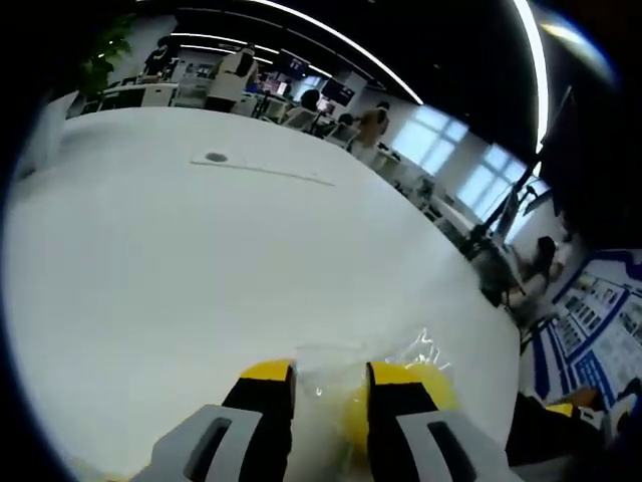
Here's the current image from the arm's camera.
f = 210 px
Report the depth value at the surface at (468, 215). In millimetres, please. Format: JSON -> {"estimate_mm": 3580}
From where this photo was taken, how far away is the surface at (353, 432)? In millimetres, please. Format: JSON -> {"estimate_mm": 110}
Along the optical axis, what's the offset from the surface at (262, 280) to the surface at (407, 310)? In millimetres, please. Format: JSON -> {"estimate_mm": 71}
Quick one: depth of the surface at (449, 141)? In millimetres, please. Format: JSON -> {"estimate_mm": 3622}
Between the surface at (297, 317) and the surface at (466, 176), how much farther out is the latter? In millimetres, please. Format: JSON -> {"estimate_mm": 3348}
